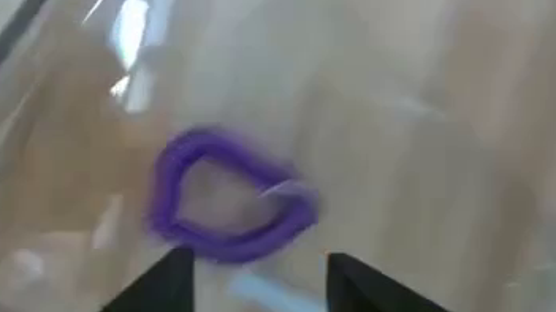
### To pick up the purple keychain at (201, 144), how wide is it across?
0.038 m.

### how long the purple keychain at (201, 144) is?
0.055 m.

### How far into the scene is the purple keychain at (201, 144), counting from the camera?
0.165 m.

